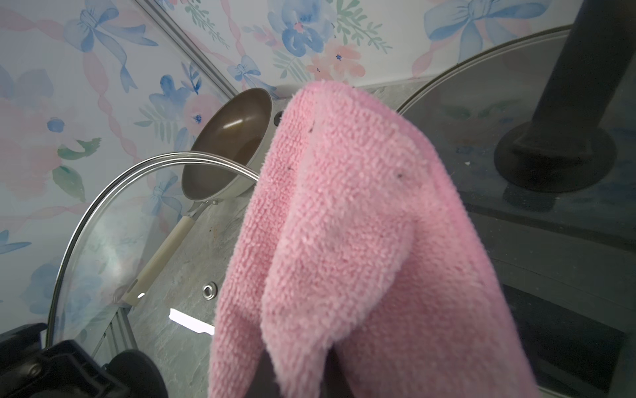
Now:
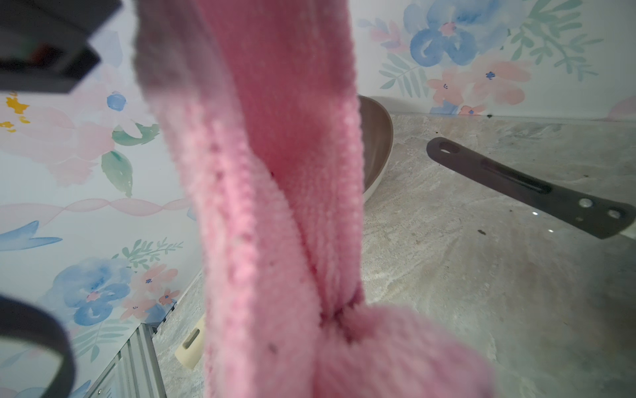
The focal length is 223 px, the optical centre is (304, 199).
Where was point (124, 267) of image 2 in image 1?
[93, 260]
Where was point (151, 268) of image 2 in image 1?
[118, 259]
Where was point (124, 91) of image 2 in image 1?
[61, 115]
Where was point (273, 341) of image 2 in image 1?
moved
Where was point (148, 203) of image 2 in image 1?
hidden
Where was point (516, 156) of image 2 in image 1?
hidden
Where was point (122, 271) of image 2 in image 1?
[92, 265]
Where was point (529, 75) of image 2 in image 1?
[359, 53]
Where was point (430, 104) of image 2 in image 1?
hidden
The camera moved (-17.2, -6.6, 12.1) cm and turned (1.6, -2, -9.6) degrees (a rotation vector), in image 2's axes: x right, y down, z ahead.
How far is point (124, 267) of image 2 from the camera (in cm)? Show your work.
Same point in image 1: (93, 260)
Lens distortion: small
Corrected for the turn = (93, 260) rotated by (-1.6, 2, 9.6) degrees = (99, 230)
Disparity in y = 230 − 267 = -37 px
Pixels from centre = 230 − 199 = 31 px
Depth = (focal length × move down − pixels from centre × move ahead) ÷ disparity = (223 × (-6.6) − 31 × 12.1) ÷ (-37) = (-1471.8 − 375.1) ÷ (-37) = -1846.9 ÷ (-37) = 49.9 cm
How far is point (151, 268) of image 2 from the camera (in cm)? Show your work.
Same point in image 1: (118, 259)
Lens distortion: small
Corrected for the turn = (118, 259) rotated by (-1.6, 2, 9.6) degrees = (122, 233)
Disparity in y = 233 − 268 = -35 px
Pixels from centre = 233 − 199 = 34 px
Depth = (focal length × move down − pixels from centre × move ahead) ÷ disparity = (223 × (-6.6) − 34 × 12.1) ÷ (-35) = (-1471.8 − 411.4) ÷ (-35) = -1883.2 ÷ (-35) = 53.8 cm
